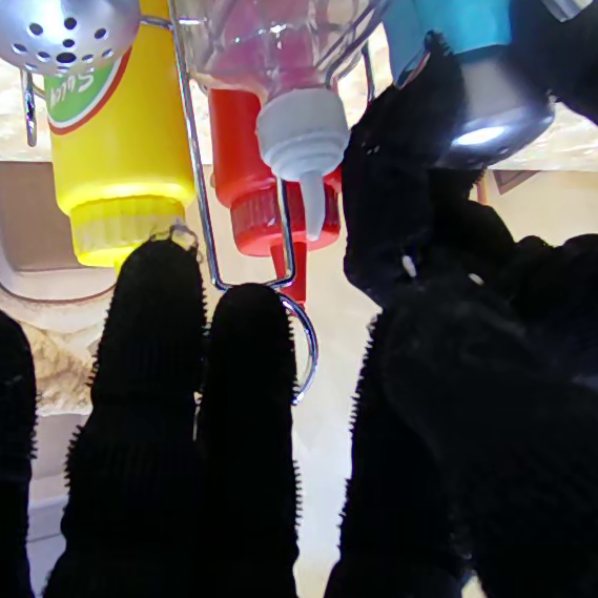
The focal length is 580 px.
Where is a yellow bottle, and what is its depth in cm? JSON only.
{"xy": [115, 105], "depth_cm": 17.1}
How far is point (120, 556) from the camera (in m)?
0.083
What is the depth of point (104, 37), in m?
0.128
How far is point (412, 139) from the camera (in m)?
0.148
